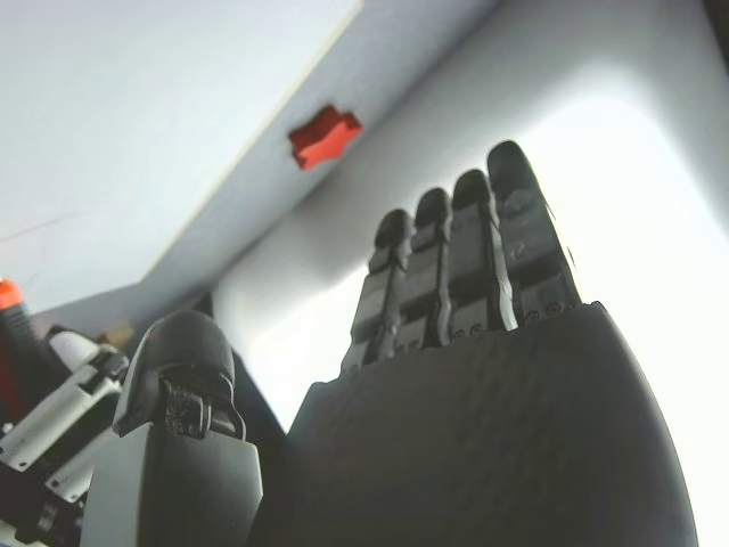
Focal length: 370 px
**Question:** Looking at this photo, is the spot at pixel (279, 48) or the spot at pixel (255, 22) farther from where the picture was taken?
**Answer:** The spot at pixel (279, 48)

**Question:** Estimate how far from the lens the spot at pixel (97, 205) is.
**Answer:** 20.0 centimetres

**Question:** Distance of the spot at pixel (669, 349) from camera < 80 centimetres?
**Answer:** Yes

**Question:** Which object lies further away from the lens, the spot at pixel (113, 172) or the spot at pixel (551, 78)?
**Answer:** The spot at pixel (551, 78)

**Question:** Give me the direct distance from the spot at pixel (279, 48) to the spot at pixel (578, 205).
**Answer:** 25.6 centimetres

